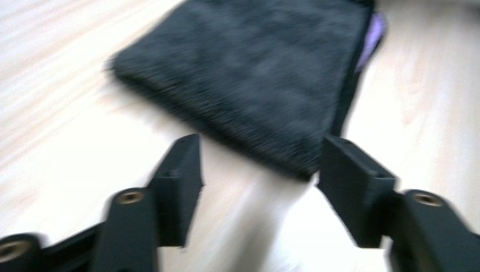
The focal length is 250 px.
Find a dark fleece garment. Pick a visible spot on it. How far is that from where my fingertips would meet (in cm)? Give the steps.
Where the fingertips would meet: pixel (261, 152), depth ≈ 11.4 cm
Dark fleece garment: pixel (243, 64), depth ≈ 17.9 cm
Ahead = object depth - fingertip depth = 17.9 - 11.4 = 6.5 cm
Right of the fingertips ≈ -0.7 cm
Down from the fingertips ≈ -6.0 cm
Total distance = √(ahead² + right² + down²) = √(6.5² + (-0.7)² + (-6.0)²) = 8.9 cm
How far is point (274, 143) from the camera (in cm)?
14.9
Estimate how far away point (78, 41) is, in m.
0.189
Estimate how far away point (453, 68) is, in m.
0.238
